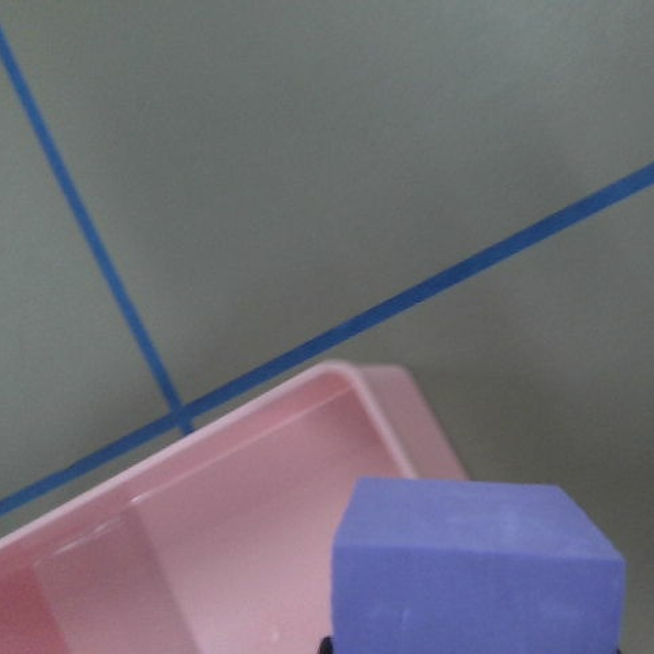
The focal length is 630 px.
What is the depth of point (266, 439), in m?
0.38
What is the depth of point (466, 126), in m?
0.35
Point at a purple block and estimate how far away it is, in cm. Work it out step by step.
Location: (447, 566)
Edge pixels: (333, 566), (624, 566)
Span in the image = 624 − 333 = 291 px
Actual span ≈ 5.4 cm
Depth = focal length × actual span ÷ span in the image = 630 × 5.4 ÷ 291 = 11.7 cm
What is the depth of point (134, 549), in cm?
40.7
